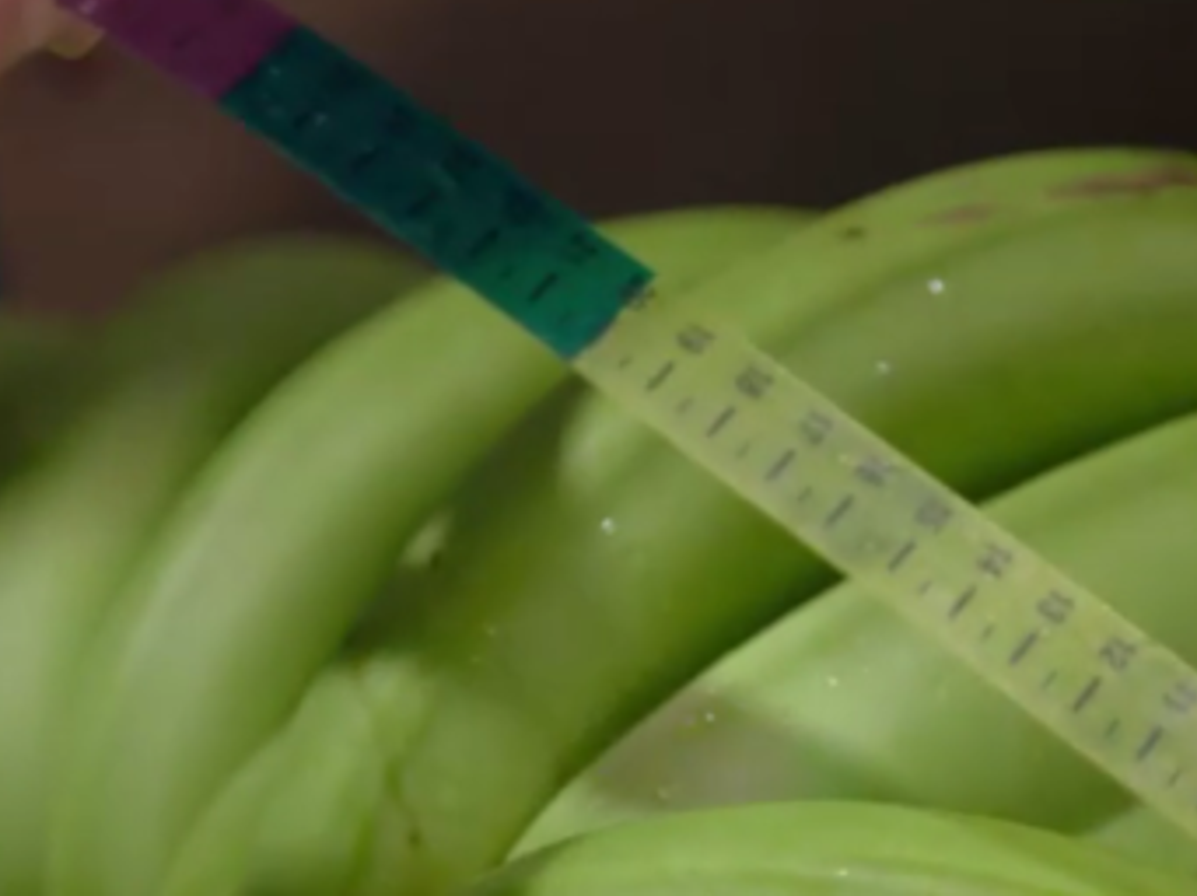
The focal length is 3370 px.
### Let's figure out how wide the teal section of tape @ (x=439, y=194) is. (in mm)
16 mm

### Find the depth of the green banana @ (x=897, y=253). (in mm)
459 mm

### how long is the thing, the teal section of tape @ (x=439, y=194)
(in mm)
56 mm

